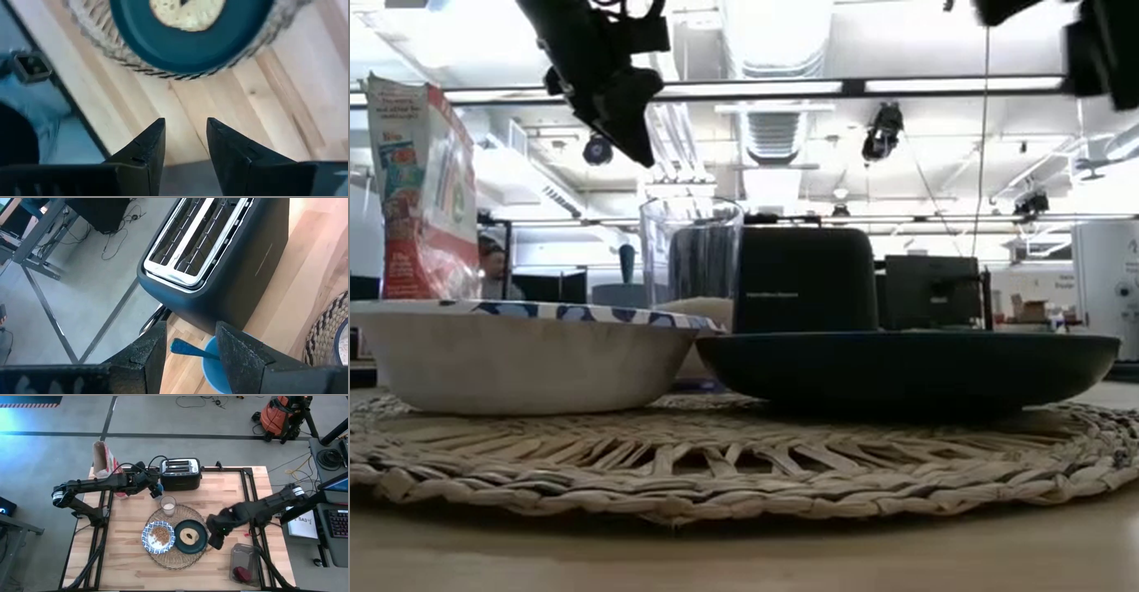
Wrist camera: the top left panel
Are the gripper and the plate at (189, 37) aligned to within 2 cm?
nope
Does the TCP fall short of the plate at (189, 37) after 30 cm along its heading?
nope
